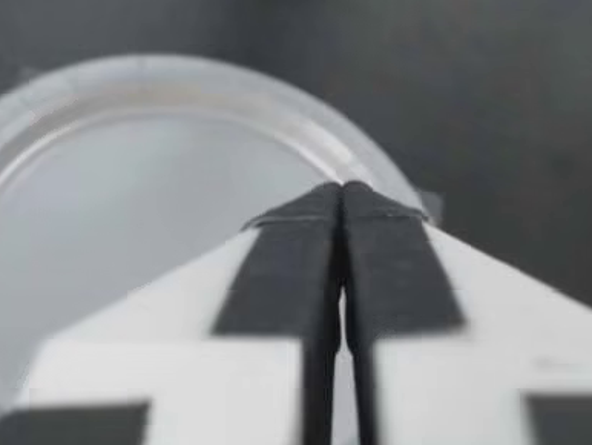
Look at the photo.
viewer distance to the spot at (28, 42):
20.3 in.
the spot at (364, 72) distance from the plate at (3, 184):
8.6 in.
the plate at (3, 184) depth value:
18.3 in.
lens-to-spot at (457, 65) distance:
23.5 in.
depth of the spot at (364, 72):
22.5 in.
